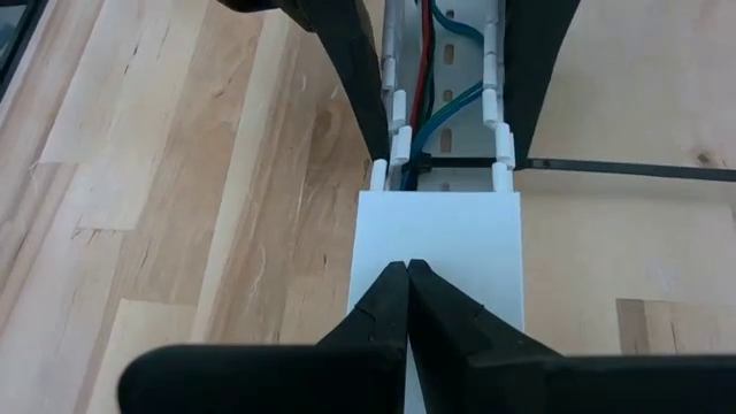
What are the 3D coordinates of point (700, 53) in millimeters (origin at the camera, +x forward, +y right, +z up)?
(153, 137, 64)

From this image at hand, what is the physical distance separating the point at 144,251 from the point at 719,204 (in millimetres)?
239

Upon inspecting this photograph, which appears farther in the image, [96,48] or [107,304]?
[96,48]

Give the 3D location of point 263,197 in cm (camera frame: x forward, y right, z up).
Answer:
(17.3, -4.9, 0.5)

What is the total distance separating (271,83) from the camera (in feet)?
0.641

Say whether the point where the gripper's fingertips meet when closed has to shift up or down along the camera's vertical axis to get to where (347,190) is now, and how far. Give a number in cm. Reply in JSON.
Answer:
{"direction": "up", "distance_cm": 2.7}

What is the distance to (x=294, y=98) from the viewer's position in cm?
18.9

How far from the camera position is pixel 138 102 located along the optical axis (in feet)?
0.691

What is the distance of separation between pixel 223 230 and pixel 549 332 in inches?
5.58

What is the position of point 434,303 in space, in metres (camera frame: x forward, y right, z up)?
(0.079, 0.014, -0.020)

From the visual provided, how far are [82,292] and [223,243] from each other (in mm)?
76

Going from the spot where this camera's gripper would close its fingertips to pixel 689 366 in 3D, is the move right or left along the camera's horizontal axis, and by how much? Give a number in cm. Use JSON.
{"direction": "right", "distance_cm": 2.0}

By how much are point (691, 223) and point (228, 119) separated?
0.674 feet

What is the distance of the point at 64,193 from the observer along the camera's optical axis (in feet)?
0.659

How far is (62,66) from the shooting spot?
23.4cm

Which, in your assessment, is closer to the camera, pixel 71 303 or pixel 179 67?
pixel 71 303

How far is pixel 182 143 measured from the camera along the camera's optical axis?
194mm

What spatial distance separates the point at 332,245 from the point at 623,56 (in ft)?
0.488

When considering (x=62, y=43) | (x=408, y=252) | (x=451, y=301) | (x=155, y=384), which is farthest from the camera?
(x=62, y=43)

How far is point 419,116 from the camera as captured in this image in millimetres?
142

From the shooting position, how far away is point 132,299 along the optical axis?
0.171 m

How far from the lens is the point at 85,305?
17.5cm

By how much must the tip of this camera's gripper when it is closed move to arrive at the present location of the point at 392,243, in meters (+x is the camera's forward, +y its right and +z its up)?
(0.004, -0.003, 0.008)

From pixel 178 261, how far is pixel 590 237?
0.175m

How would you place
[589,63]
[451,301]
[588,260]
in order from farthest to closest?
1. [589,63]
2. [588,260]
3. [451,301]

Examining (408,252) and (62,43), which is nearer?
(408,252)

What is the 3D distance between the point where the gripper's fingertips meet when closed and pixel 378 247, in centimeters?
1.1
